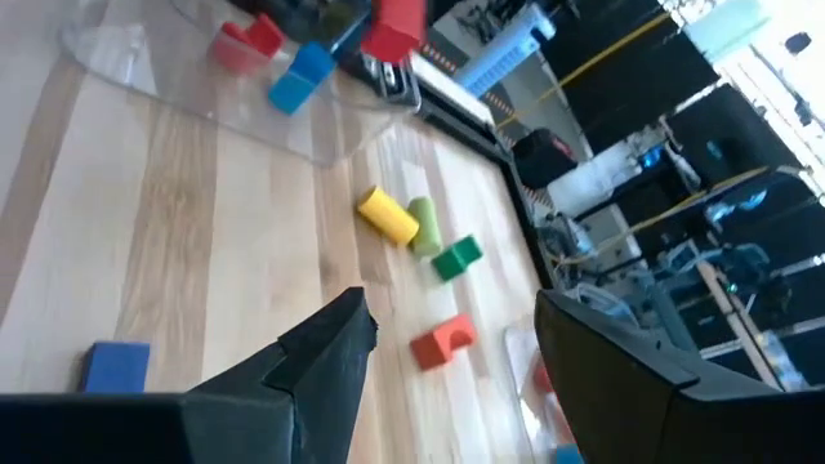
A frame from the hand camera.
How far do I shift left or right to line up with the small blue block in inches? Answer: With respect to the gripper tips, the lateral displacement of the small blue block is 6.3 in to the left.
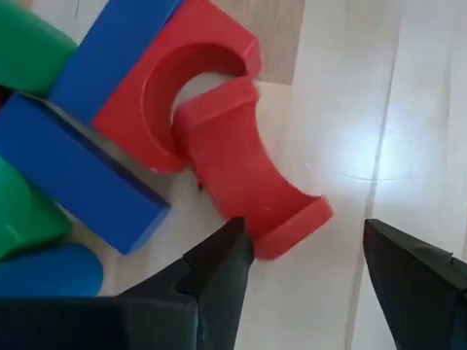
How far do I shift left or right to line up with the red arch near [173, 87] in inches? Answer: With respect to the gripper tips, the lateral displacement of the red arch near [173, 87] is 2.2 in to the left.
